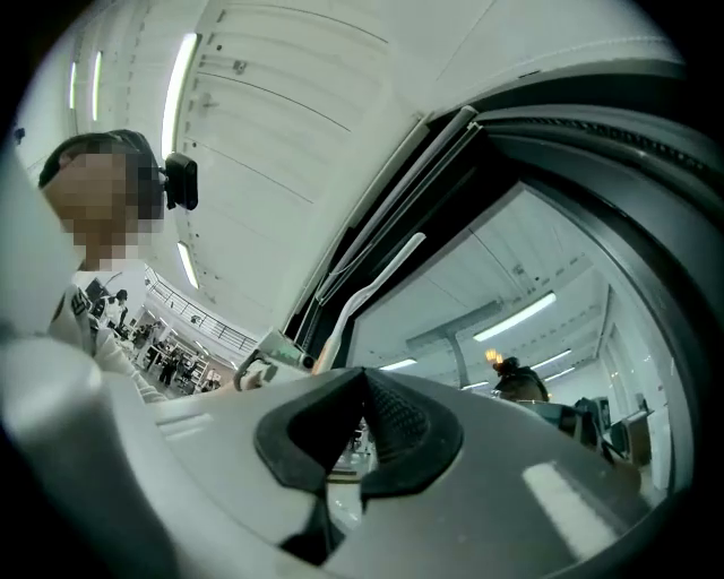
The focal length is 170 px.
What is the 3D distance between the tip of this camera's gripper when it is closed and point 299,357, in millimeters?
157

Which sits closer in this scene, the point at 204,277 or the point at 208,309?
the point at 204,277

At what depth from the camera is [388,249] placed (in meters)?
0.481

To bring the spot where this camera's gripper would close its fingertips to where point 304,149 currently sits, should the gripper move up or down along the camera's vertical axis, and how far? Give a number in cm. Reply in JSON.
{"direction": "up", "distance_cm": 117.9}

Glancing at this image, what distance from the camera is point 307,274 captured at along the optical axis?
5.621 ft

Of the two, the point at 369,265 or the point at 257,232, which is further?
the point at 257,232

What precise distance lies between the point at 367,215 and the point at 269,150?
1.110 metres

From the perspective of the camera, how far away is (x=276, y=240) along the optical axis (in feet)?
6.172

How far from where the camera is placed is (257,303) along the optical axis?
2971mm

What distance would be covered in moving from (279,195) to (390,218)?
1.555 metres

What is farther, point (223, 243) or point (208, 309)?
point (208, 309)

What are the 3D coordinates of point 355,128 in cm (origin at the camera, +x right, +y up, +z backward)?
(-4.2, 116.1, -100.5)

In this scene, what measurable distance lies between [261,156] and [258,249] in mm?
1163

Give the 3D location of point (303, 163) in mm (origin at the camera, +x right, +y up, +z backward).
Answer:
(-499, 1048, -1254)

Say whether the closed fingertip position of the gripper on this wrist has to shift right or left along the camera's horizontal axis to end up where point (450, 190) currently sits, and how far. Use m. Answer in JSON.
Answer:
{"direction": "right", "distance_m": 0.209}

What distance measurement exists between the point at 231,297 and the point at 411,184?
3.976 m

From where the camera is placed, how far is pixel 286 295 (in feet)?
6.968

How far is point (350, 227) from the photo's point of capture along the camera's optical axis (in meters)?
1.275

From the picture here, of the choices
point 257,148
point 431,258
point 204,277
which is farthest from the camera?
point 204,277

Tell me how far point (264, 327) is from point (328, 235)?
3.386 meters

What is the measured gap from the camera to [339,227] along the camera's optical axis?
1.296m

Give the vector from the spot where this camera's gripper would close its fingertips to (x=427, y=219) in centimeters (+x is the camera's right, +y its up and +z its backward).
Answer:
(17.1, 21.4, -29.0)

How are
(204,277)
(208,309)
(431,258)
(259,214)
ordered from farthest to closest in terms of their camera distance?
(208,309) → (204,277) → (259,214) → (431,258)

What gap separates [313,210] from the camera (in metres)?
1.555

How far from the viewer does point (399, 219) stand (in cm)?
41.1

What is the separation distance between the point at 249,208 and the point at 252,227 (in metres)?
0.253

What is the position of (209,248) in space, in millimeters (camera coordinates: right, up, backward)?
(-2409, 572, -2152)
